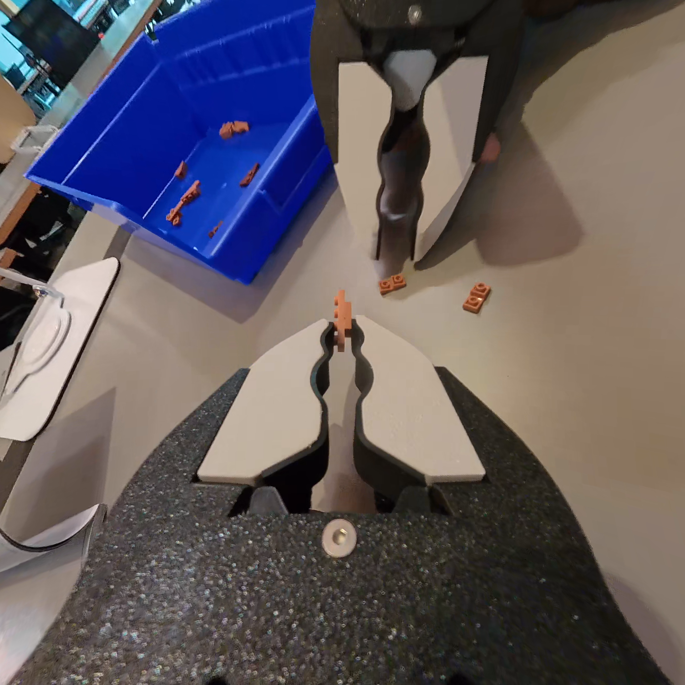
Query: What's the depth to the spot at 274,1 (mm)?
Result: 224 mm.
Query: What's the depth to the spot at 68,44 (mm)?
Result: 2082 mm.
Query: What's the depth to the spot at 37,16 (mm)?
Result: 1975 mm.
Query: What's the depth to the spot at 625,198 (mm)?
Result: 147 mm.
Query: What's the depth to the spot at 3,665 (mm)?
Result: 192 mm.
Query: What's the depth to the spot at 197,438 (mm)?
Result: 72 mm.
